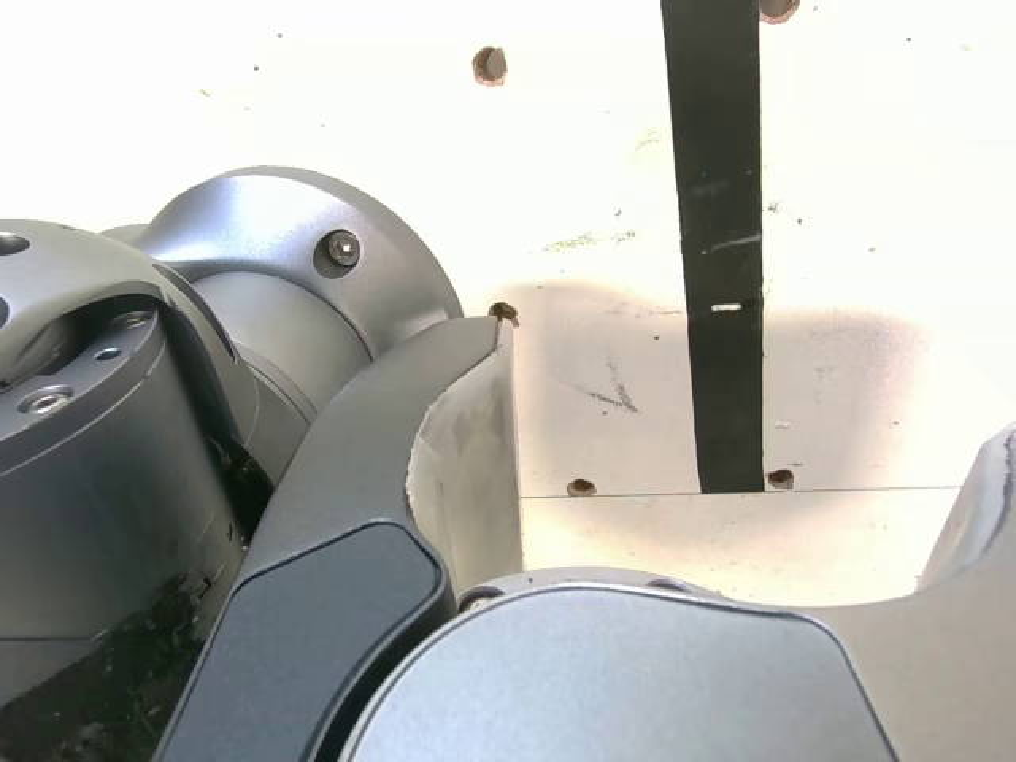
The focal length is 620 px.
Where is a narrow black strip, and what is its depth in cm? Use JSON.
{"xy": [710, 35], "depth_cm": 13.8}
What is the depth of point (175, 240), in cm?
16.8
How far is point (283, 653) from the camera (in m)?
0.063
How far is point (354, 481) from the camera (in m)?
0.081
